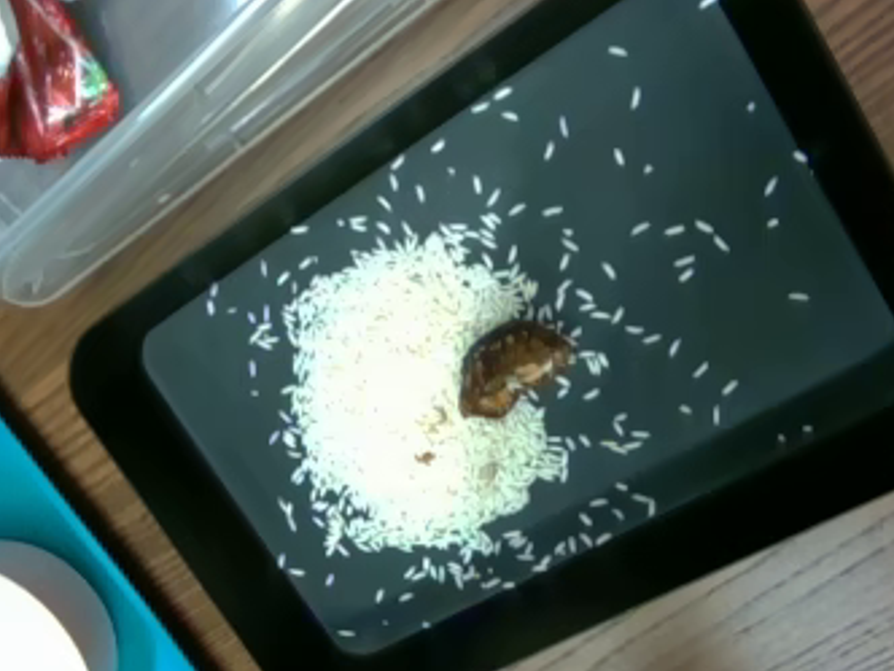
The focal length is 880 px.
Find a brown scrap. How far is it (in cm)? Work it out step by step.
Pixel: (515, 367)
Edge pixels: (461, 400), (553, 329)
Size in the image = √((553 − 461)² + (400 − 329)²) = 116 px
Actual size ≈ 4.0 cm
Depth = focal length × actual size / size in the image = 880 × 4.0 / 116 = 30.3 cm
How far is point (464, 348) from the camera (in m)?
0.32
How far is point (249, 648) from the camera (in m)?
0.34
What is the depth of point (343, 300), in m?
0.33
